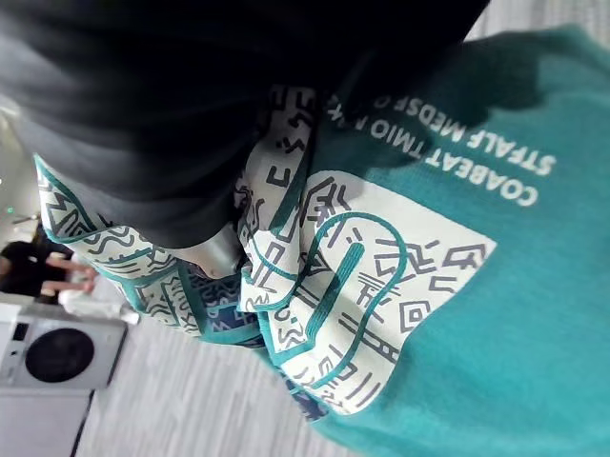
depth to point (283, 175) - 64 millimetres.
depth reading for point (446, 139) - 60 millimetres.
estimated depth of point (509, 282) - 57 millimetres.
